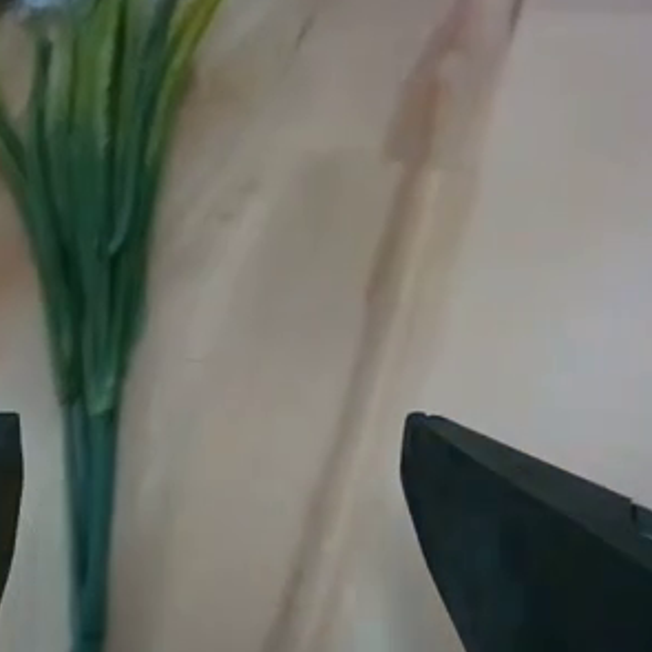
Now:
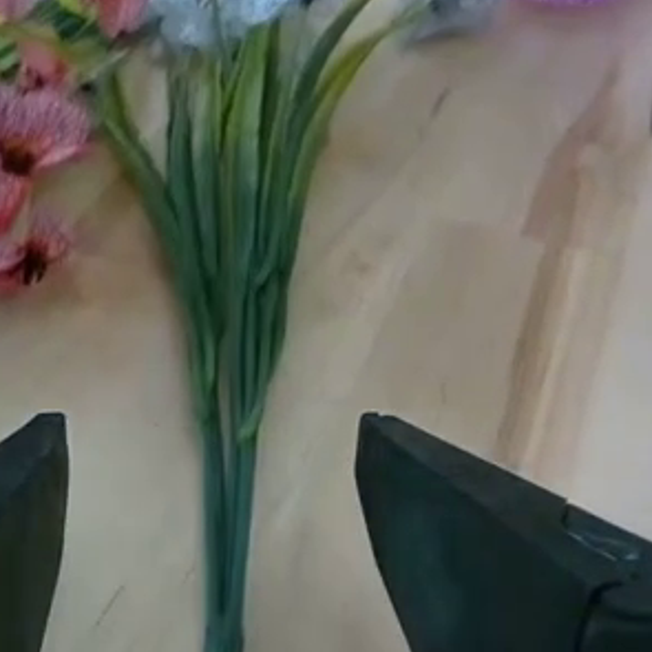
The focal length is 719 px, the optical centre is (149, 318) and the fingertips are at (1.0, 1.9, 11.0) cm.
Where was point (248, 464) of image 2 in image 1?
[105, 436]
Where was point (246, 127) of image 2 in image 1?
[96, 91]
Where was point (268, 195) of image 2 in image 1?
[121, 161]
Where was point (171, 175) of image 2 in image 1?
[29, 149]
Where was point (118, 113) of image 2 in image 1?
out of view
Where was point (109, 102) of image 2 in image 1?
out of view
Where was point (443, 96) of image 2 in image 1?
[308, 19]
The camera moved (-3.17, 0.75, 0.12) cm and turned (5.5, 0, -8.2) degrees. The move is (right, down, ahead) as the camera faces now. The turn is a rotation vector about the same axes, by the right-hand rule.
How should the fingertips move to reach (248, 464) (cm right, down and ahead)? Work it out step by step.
Same point in image 1: (105, 436)
Lens distortion: small
Corrected for the turn = (105, 436) rotated by (-5.5, 0, 8.2) degrees = (82, 500)
Shift in x = 82 − 248 = -166 px
Pixels from centre = 82 − 149 = -67 px
Depth = (focal length × move right − pixels from centre × move ahead) / shift = (719 × (-3.17) − (-67) × 0.12) / (-166) = (-2279.23 − (-8.04)) / (-166) = -2271.19 / (-166) = 13.7 cm
Right of the camera = (x − centre x) × depth / focal length = (248 − 149) × 13.7 / 719 = 1.9 cm
Down from the camera = (y − centre y) × depth / focal length = (464 − 318) × 13.7 / 719 = 2.8 cm
From the fingertips = (right, down, depth) − fingertips = (1.9, 2.8, 13.7) − (1.0, 1.9, 11.0) = (0.9, 0.9, 2.7) cm
Between the fingers? no
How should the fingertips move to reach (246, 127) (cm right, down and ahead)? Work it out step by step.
Same point in image 1: (96, 91)
Lens distortion: small
Corrected for the turn = (96, 91) rotated by (-5.5, 0, 8.2) degrees = (125, 160)
Shift in x = 125 − 246 = -121 px
Pixels from centre = 125 − 149 = -24 px
Depth = (focal length × move right − pixels from centre × move ahead) / shift = (719 × (-3.17) − (-24) × 0.12) / (-121) = (-2279.23 − (-2.88)) / (-121) = -2276.35 / (-121) = 18.8 cm
Right of the camera = (x − centre x) × depth / focal length = (246 − 149) × 18.8 / 719 = 2.5 cm
Down from the camera = (y − centre y) × depth / focal length = (127 − 318) × 18.8 / 719 = -5.0 cm
From the fingertips = (right, down, depth) − fingertips = (2.5, -5.0, 18.8) − (1.0, 1.9, 11.0) = (1.5, -6.9, 7.8) cm
Between the fingers? no
